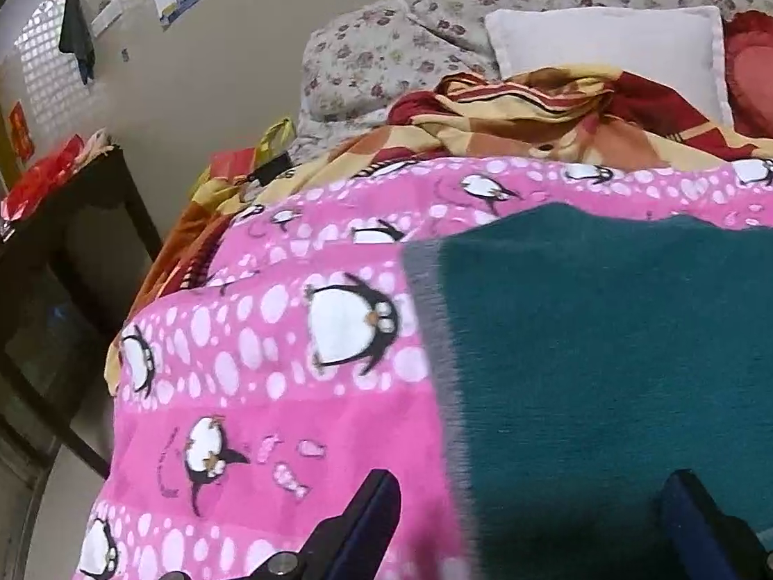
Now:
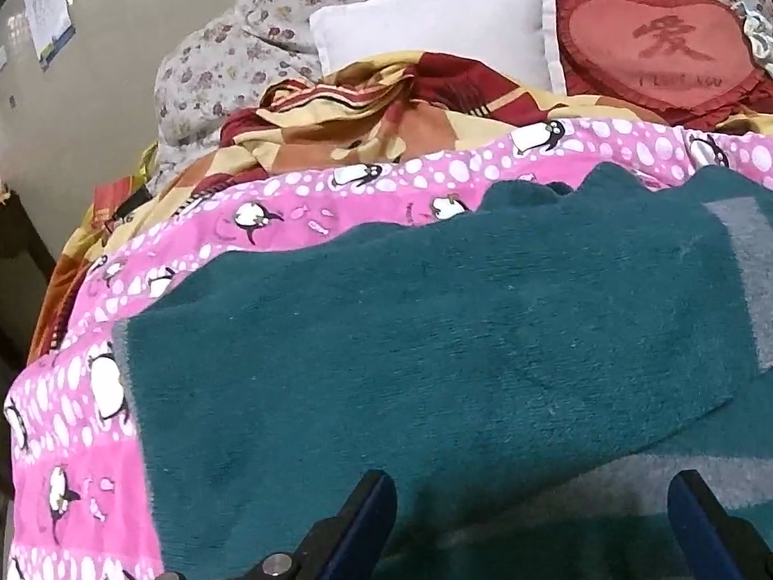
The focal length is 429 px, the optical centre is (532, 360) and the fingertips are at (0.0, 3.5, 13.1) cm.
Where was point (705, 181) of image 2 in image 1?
out of view
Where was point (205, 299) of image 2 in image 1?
[547, 243]
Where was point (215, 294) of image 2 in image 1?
[562, 242]
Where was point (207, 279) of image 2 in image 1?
[540, 225]
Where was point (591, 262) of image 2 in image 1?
out of view
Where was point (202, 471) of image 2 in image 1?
[552, 439]
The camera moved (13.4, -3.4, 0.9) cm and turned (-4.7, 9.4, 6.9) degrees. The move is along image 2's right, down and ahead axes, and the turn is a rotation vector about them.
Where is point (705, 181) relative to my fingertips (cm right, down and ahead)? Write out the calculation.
Same point in image 1: out of view, so can't triangulate
Depth ≈ 21.2 cm
Right of the camera ≈ 9.8 cm
Down from the camera ≈ -10.1 cm
Offset = (right, down, depth) - fingertips = (9.8, -10.1, 21.2) - (0.0, 3.5, 13.1) = (9.8, -13.6, 8.1) cm
If I closed now, would that point be between the fingertips? no
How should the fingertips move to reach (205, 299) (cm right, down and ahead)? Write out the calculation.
Same point in image 1: (547, 243)
Lens distortion: too large to triangulate
Depth ≈ 16.8 cm
Right of the camera ≈ -16.5 cm
Down from the camera ≈ -3.1 cm
Offset = (right, down, depth) - fingertips = (-16.5, -3.1, 16.8) - (0.0, 3.5, 13.1) = (-16.5, -6.6, 3.7) cm
If I closed now, would that point be between the fingertips? no
